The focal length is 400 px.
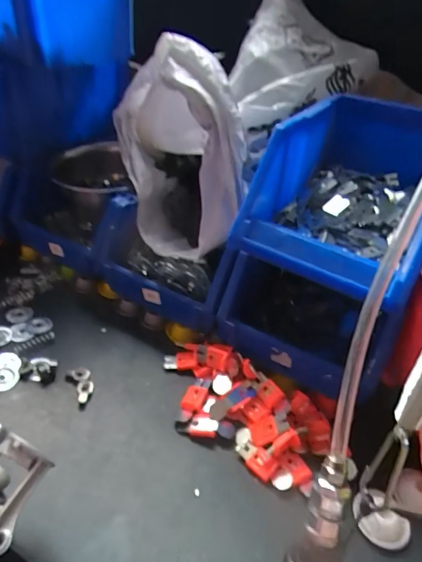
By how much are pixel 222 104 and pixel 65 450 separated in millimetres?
424

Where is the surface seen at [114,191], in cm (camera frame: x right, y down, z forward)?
(-14.4, -13.4, 60.1)

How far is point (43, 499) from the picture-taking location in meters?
0.37

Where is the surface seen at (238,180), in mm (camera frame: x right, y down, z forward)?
(34, -124, 499)

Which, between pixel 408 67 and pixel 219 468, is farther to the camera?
pixel 408 67

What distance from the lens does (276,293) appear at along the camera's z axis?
0.59 metres

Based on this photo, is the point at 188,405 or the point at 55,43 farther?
the point at 55,43

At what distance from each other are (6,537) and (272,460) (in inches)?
9.66

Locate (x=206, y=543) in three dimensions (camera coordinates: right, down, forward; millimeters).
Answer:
(-4, 234, 358)

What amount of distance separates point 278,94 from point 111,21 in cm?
26.6

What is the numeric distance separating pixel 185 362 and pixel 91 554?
0.23 meters

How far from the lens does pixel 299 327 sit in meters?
0.57

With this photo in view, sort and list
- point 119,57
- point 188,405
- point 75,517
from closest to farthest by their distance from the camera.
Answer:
point 75,517
point 188,405
point 119,57

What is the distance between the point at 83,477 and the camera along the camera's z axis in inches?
15.44

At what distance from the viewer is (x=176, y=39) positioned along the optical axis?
1.749ft

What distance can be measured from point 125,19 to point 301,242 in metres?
0.47

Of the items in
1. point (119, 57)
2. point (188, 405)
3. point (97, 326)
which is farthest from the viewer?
point (119, 57)

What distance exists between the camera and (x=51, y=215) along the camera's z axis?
0.72 meters

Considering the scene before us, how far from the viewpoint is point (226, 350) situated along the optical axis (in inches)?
19.42

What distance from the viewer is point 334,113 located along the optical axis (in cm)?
56.5

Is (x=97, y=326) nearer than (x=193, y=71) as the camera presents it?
No

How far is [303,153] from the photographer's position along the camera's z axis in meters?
0.50

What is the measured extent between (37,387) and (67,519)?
0.17 m
